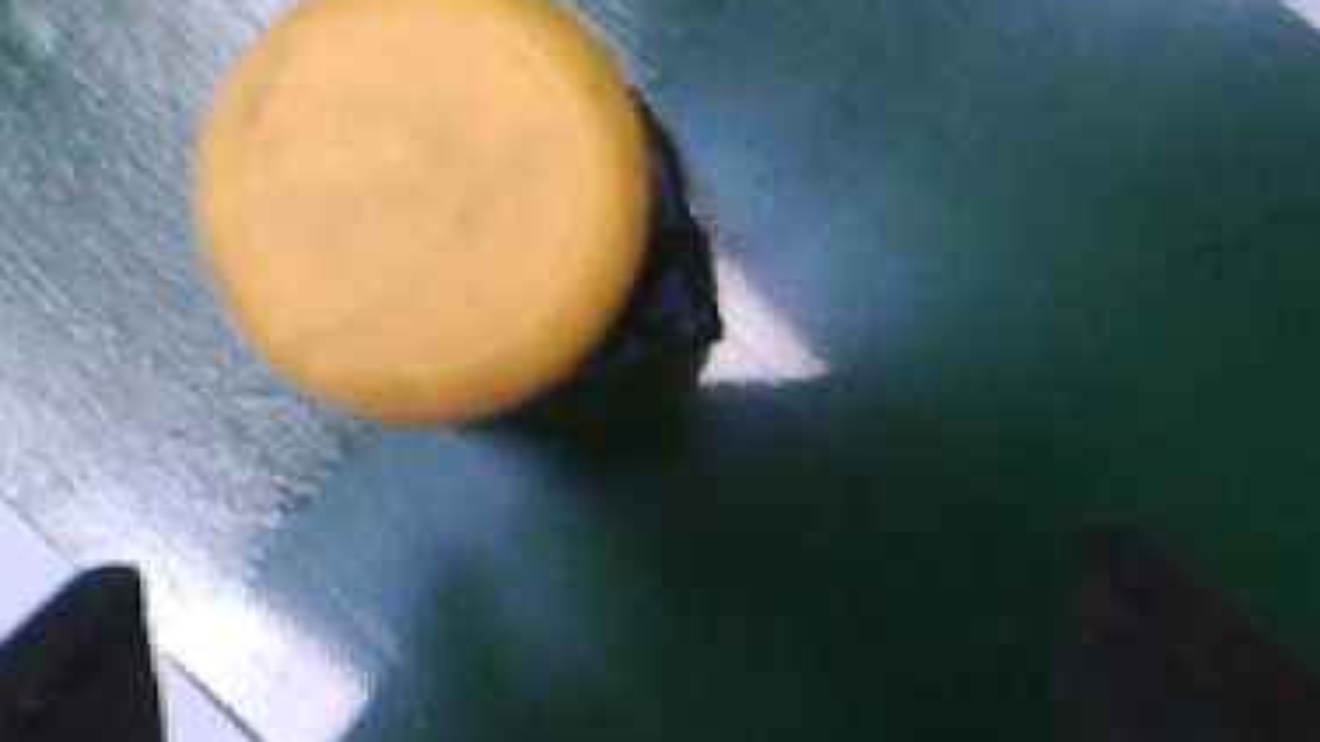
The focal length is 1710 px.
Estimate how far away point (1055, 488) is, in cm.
19.7
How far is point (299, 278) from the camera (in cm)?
13.7
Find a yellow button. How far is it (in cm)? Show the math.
Location: (421, 148)
Endpoints: (197, 192), (649, 192)
Size in pixels = 649 - 197 = 452 px
True size ~ 3.7 cm
Depth = focal length * true size / size in pixels = 1710 * 3.7 / 452 = 14.0 cm
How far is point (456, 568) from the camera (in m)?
0.20
